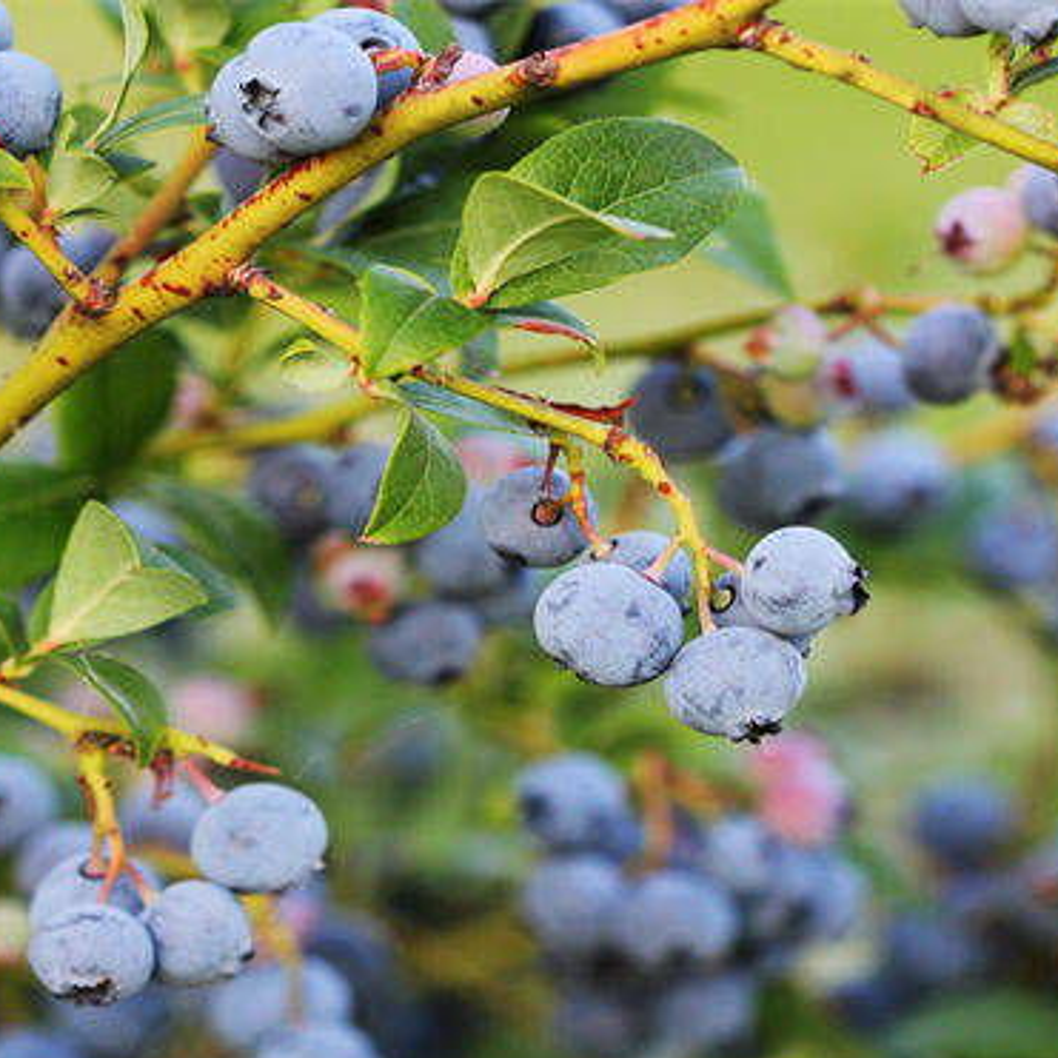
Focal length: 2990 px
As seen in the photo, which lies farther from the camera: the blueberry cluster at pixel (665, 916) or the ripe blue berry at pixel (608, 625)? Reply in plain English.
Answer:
The blueberry cluster sits farther back.
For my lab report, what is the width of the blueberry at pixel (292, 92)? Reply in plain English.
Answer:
1.7 cm wide.
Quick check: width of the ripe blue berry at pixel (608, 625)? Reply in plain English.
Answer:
1.5 cm
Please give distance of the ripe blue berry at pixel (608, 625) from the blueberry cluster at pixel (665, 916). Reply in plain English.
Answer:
Roughly 15.9 cm in a straight line.
